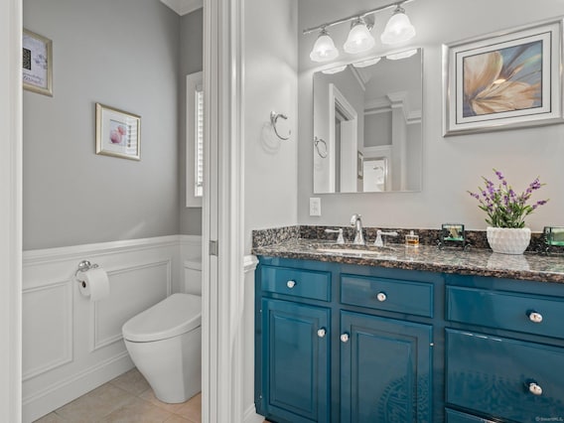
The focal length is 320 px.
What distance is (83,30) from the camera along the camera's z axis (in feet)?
6.32

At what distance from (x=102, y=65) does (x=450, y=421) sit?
264cm

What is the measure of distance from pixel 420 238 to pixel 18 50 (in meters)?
1.82

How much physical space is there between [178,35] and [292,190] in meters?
1.73

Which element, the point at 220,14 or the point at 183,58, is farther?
the point at 183,58

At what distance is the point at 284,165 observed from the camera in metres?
1.97

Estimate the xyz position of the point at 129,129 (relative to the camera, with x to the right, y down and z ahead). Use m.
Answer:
(-1.08, -0.58, 2.23)

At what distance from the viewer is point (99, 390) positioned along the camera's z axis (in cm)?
196

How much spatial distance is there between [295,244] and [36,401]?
1622mm

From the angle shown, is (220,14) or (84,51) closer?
(220,14)

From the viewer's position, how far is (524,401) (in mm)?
1129

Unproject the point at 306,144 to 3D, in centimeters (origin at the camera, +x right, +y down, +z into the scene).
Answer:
(16, -45, 214)

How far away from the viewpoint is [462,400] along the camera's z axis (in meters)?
1.22

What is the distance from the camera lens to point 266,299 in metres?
1.60

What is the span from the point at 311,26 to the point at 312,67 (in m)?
0.28

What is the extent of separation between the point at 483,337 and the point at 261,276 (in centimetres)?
94

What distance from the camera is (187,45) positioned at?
2.63 m

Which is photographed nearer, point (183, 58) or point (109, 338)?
point (109, 338)

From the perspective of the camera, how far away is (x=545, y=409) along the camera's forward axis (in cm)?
110

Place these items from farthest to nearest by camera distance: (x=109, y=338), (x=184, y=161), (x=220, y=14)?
1. (x=184, y=161)
2. (x=109, y=338)
3. (x=220, y=14)

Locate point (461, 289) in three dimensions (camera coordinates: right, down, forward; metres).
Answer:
(0.66, 0.29, 1.21)

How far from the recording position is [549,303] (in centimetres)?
108

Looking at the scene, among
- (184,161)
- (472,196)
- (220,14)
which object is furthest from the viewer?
(184,161)
